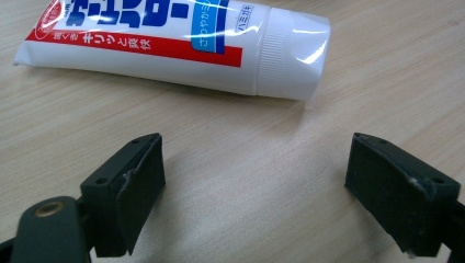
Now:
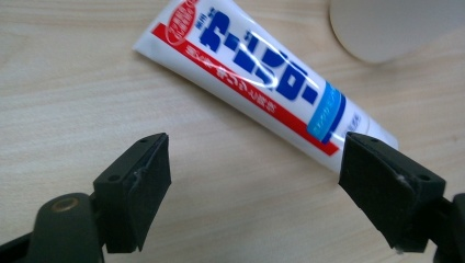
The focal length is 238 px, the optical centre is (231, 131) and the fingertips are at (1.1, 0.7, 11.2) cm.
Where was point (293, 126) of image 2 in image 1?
[178, 53]
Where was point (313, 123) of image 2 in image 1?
[195, 36]
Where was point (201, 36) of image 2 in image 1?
[66, 20]
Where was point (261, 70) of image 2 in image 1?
[124, 16]
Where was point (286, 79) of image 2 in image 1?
[150, 9]
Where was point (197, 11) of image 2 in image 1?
[63, 4]
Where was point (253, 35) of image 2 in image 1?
out of view
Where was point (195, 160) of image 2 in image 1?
[100, 147]
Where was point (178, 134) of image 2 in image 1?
[75, 127]
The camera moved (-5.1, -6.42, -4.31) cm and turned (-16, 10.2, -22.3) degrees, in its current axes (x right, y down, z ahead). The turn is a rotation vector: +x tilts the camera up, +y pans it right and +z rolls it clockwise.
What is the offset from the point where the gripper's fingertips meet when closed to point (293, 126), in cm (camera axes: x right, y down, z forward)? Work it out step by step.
Match in image 1: (178, 53)
Lens distortion: small
With the camera's turn undone = (178, 53) rotated by (16, -10.2, 22.3) degrees = (176, -63)
Parallax in y = -63 - 126 = -189 px
Pixels from centre = -63 - 131 = -194 px
Depth = (focal length · move down - pixels from centre · move ahead) / parallax = (238 · (-6.42) - (-194) · (-4.31)) / (-189) = (-1527.96 - 836.14) / (-189) = -2364.1 / (-189) = 12.5 cm
Right of the camera = (x - centre x) · depth / focal length = (293 - 231) · 12.5 / 238 = 3.3 cm
Down from the camera = (y - centre y) · depth / focal length = (126 - 131) · 12.5 / 238 = -0.3 cm
Offset = (right, down, depth) - fingertips = (3.3, -0.3, 12.5) - (1.1, 0.7, 11.2) = (2.2, -1.0, 1.3) cm
Between the fingers? maybe
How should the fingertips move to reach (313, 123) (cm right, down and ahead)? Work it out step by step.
Match in image 1: (195, 36)
Lens distortion: small
With the camera's turn undone = (195, 36) rotated by (16, -10.2, 22.3) degrees = (203, -75)
Parallax in y = -75 - 123 = -198 px
Pixels from centre = -75 - 131 = -206 px
Depth = (focal length · move down - pixels from centre · move ahead) / parallax = (238 · (-6.42) - (-206) · (-4.31)) / (-198) = (-1527.96 - 887.86) / (-198) = -2415.82 / (-198) = 12.2 cm
Right of the camera = (x - centre x) · depth / focal length = (313 - 231) · 12.2 / 238 = 4.2 cm
Down from the camera = (y - centre y) · depth / focal length = (123 - 131) · 12.2 / 238 = -0.4 cm
Offset = (right, down, depth) - fingertips = (4.2, -0.4, 12.2) - (1.1, 0.7, 11.2) = (3.1, -1.1, 1.0) cm
Between the fingers? maybe
